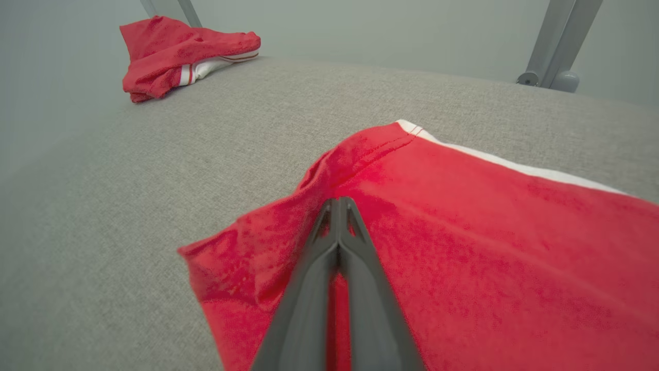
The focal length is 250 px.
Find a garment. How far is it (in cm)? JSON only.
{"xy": [177, 52], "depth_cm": 34.1}
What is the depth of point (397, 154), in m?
0.156
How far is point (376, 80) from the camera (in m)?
0.285
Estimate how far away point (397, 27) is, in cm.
54.7
